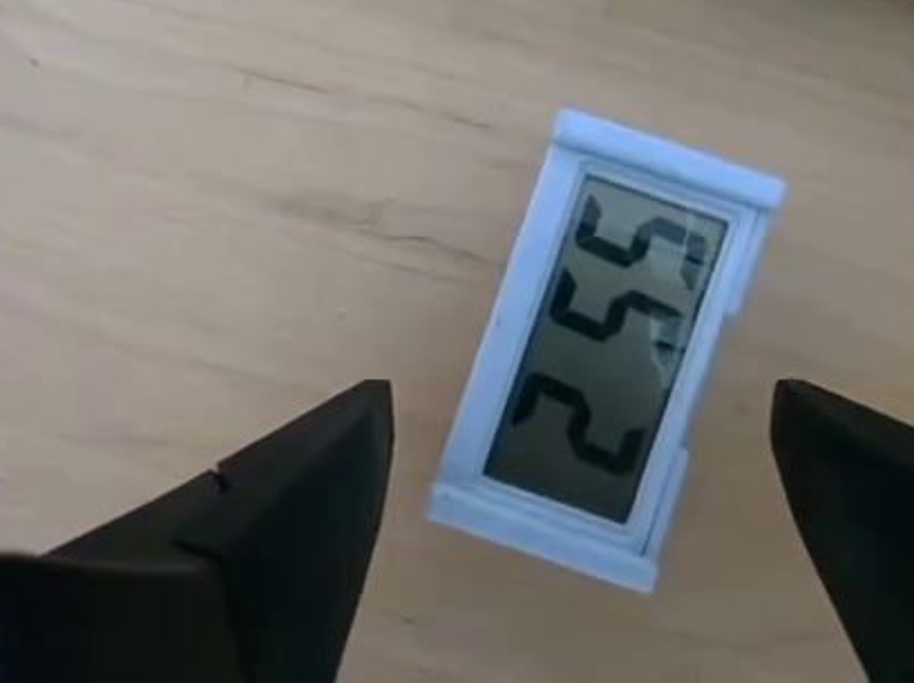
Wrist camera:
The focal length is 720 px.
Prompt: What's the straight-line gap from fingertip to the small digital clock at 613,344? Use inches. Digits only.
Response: 0.6

